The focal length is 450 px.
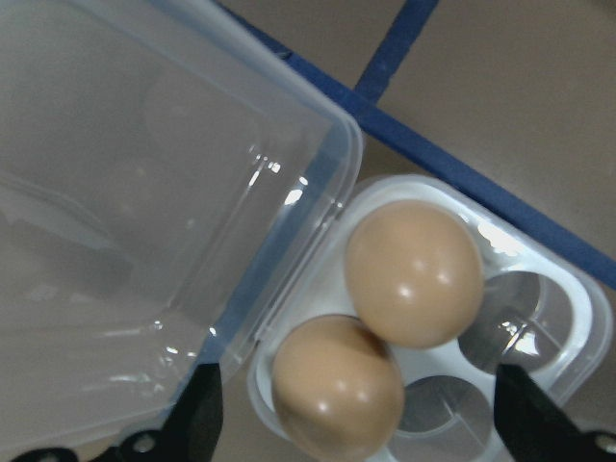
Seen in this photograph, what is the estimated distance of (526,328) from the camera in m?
0.174

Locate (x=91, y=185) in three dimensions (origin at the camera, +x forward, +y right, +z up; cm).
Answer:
(16.9, -8.4, 1.8)

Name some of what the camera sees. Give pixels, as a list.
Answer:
- clear egg box [553,332]

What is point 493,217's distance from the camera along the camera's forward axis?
0.526 feet

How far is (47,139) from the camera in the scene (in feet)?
0.538

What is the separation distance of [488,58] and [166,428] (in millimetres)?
160

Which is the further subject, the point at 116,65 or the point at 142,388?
the point at 142,388

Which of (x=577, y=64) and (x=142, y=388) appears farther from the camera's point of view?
(x=142, y=388)

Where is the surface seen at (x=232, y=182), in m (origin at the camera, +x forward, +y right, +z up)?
(0.171, -0.030, 0.019)

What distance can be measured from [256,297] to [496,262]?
90 millimetres

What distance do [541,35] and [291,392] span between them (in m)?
0.152

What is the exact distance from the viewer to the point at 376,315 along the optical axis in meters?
0.127

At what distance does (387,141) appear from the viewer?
0.554ft

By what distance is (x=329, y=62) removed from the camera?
6.38 inches

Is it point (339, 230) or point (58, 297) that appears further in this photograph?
point (58, 297)

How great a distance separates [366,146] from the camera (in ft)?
0.554

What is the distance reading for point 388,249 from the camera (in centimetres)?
12.5

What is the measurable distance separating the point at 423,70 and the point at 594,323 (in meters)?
0.108
